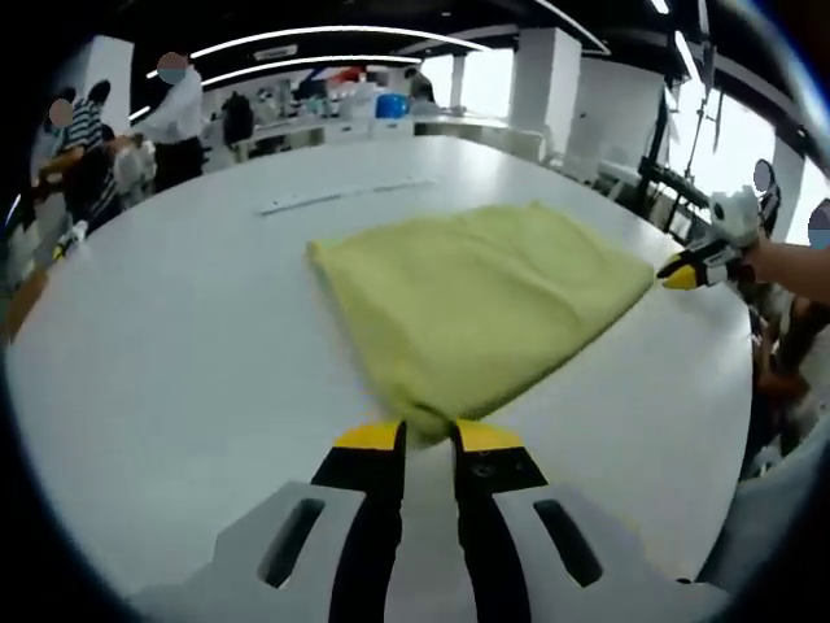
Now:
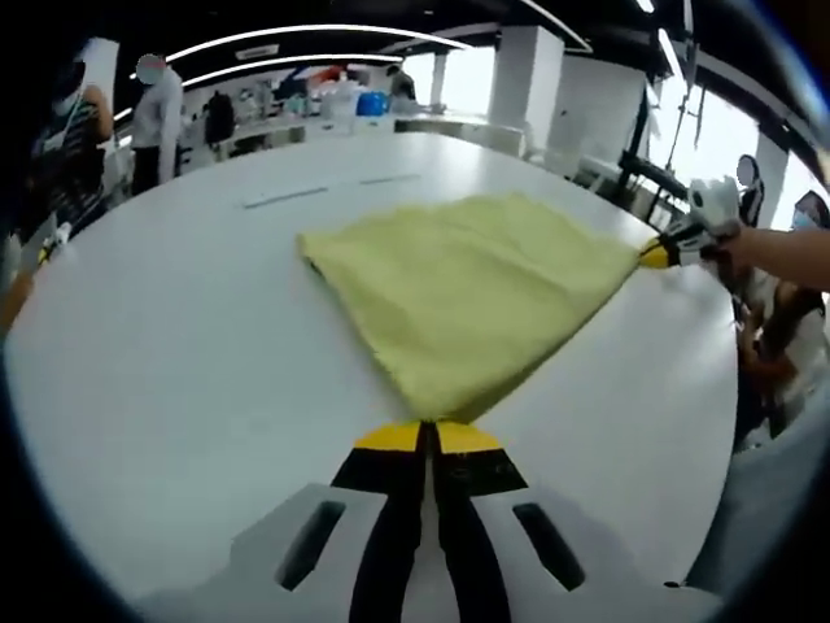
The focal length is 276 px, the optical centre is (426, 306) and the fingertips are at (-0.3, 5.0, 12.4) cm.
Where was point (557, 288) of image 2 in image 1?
[566, 303]
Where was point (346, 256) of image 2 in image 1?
[358, 266]
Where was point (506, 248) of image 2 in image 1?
[517, 260]
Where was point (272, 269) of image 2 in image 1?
[282, 278]
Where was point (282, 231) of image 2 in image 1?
[294, 239]
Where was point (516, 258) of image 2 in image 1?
[527, 271]
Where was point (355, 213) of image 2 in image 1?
[371, 222]
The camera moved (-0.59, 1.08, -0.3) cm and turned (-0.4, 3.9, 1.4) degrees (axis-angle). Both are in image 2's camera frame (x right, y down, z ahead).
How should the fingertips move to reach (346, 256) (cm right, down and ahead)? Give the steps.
In image 1: (358, 266)
Lens distortion: too large to triangulate
Estimated depth ~ 21.6 cm
Right of the camera ~ -6.5 cm
Down from the camera ~ -4.1 cm
From the fingertips = (right, down, depth) - fingertips = (-6.5, -4.1, 21.6) - (-0.3, 5.0, 12.4) = (-6.2, -9.1, 9.2) cm
Is that point where the fingertips would close? no
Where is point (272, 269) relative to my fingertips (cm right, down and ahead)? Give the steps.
In image 1: (282, 278)
Lens distortion: too large to triangulate
Estimated depth ~ 21.1 cm
Right of the camera ~ -13.2 cm
Down from the camera ~ -3.2 cm
From the fingertips = (right, down, depth) - fingertips = (-13.2, -3.2, 21.1) - (-0.3, 5.0, 12.4) = (-12.9, -8.2, 8.7) cm
Is that point where the fingertips would close? no
